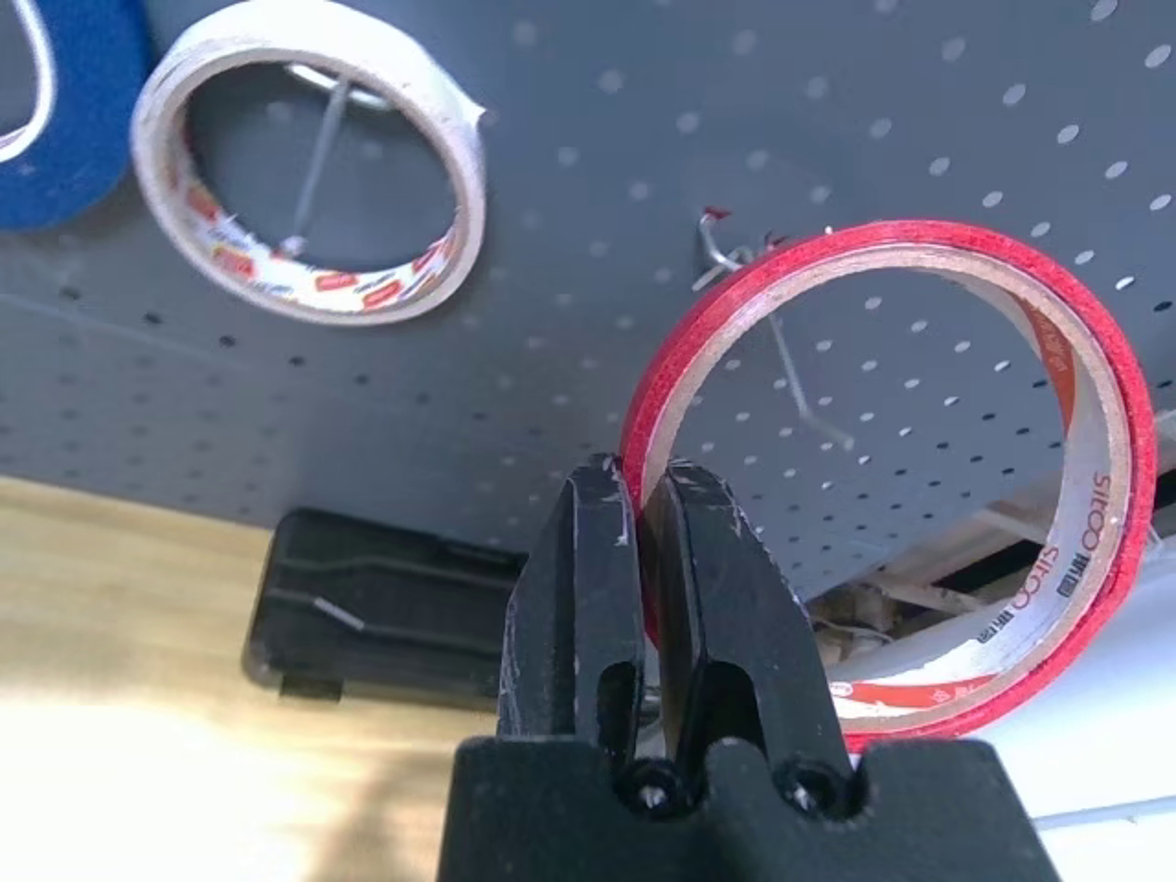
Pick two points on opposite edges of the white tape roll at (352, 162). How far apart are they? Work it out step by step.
Actual size ~ 8.7 cm
Edge pixels: (135, 162), (482, 162)
Apparent size = 482 - 135 = 347 px
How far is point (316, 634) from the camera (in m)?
0.34
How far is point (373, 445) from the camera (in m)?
0.31
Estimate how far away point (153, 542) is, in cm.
35.5
